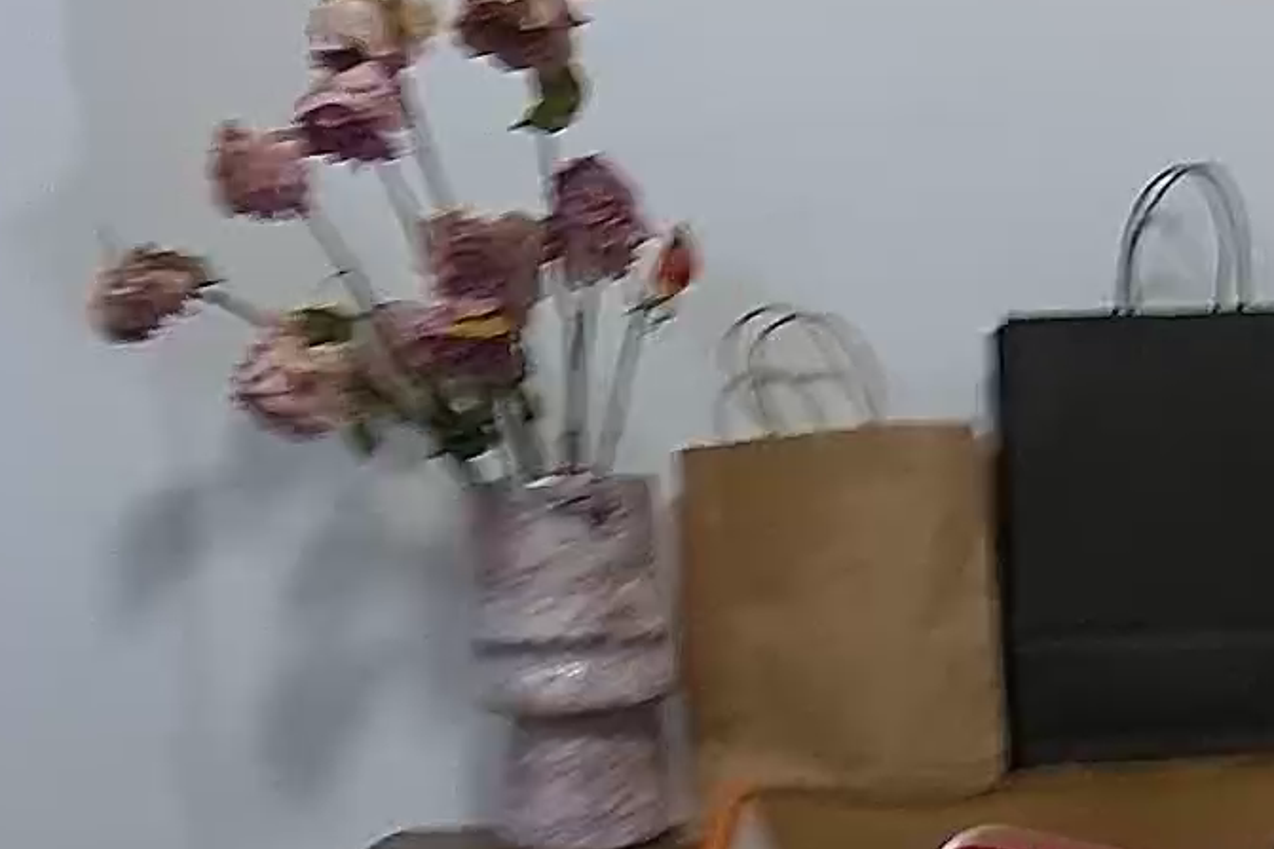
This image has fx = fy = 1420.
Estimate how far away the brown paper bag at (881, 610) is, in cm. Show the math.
Physical size ~ 20.7 cm
Edges: (681, 623), (996, 604)
Size in the image = sqrt((996 - 681)**2 + (623 - 604)**2) = 316 px
Distance from the camera = focal length * physical size / size in the image = 1420 * 20.7 / 316 = 93.0 cm
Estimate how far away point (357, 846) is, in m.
1.05
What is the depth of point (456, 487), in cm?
100.7
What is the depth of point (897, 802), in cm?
70.9
